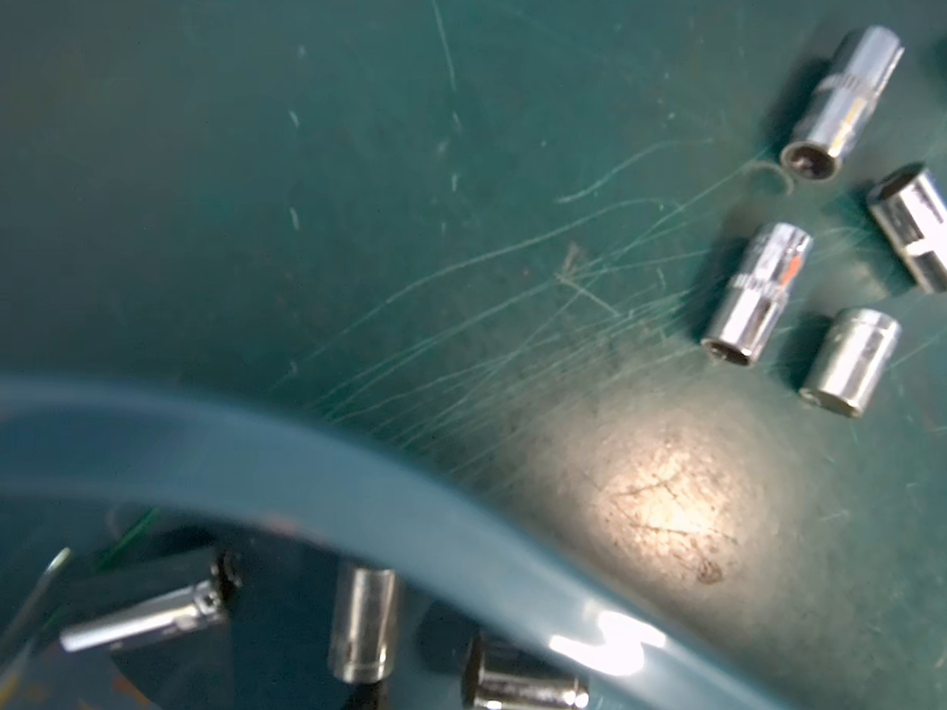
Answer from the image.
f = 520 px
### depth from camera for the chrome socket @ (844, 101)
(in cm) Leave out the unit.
10.2

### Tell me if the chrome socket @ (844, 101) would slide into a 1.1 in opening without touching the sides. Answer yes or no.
yes

